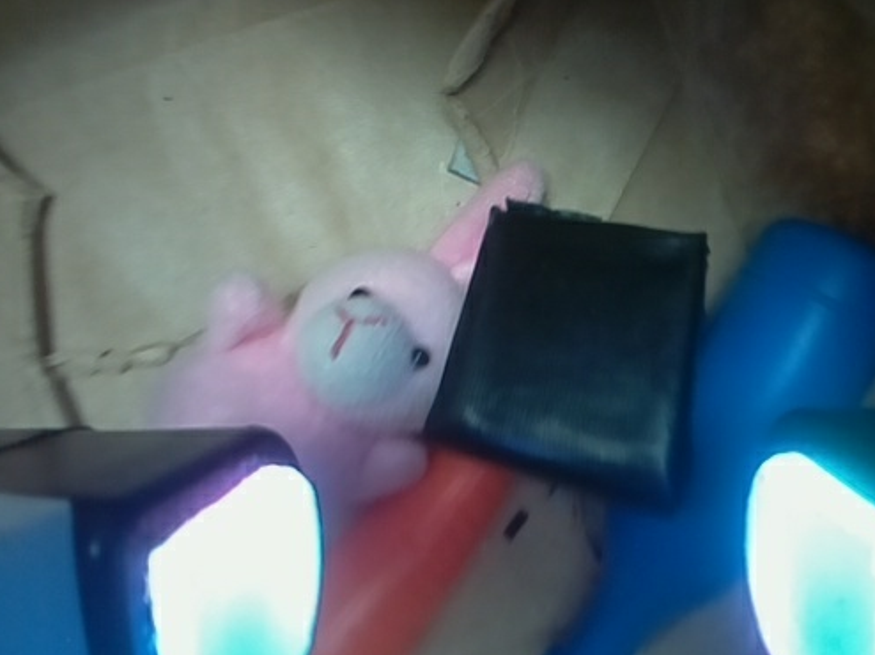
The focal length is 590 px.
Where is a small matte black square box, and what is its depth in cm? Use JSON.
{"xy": [569, 367], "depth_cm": 9.5}
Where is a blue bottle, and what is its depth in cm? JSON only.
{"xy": [813, 315], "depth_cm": 10.5}
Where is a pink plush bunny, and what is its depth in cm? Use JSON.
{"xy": [340, 376], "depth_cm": 9.8}
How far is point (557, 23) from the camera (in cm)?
13.2
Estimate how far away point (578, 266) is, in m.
0.100
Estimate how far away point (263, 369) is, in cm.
10.1
